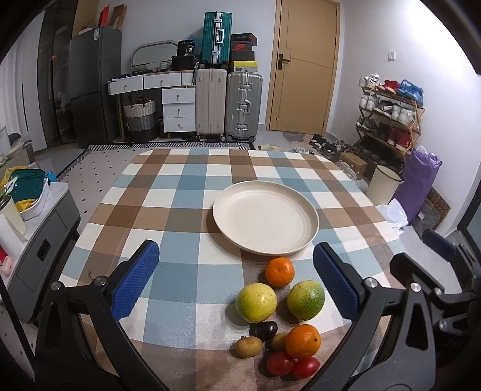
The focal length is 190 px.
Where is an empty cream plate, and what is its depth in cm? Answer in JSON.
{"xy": [265, 217], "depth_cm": 35.6}
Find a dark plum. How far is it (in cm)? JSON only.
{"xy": [265, 330], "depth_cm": 16.6}
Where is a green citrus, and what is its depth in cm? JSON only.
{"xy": [306, 300], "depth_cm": 17.8}
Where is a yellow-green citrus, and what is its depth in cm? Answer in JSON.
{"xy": [255, 302], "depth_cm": 17.4}
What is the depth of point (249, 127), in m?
1.90
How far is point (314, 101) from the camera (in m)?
2.27
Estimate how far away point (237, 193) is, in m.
0.40
